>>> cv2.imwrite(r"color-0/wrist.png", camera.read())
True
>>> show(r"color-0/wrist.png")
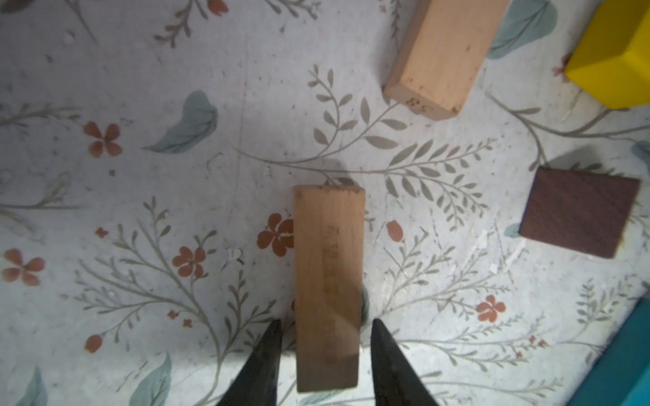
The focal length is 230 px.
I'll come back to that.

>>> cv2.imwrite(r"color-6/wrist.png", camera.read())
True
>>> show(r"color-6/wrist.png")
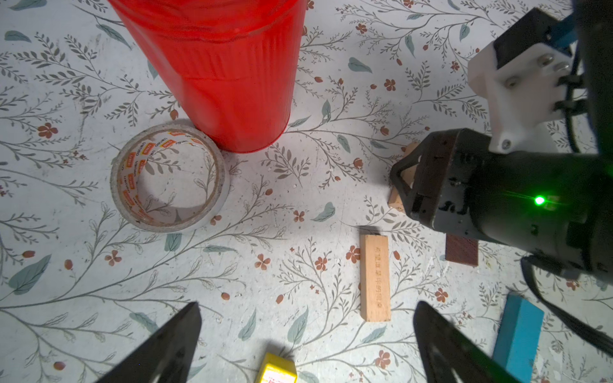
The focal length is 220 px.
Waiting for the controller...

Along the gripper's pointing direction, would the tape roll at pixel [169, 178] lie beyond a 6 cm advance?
Yes
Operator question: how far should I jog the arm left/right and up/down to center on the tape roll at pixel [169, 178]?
The move is 13.1 cm left and 0.5 cm up.
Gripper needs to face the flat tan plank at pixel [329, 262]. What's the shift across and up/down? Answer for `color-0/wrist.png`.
The offset is 0.2 cm right and 3.4 cm up.
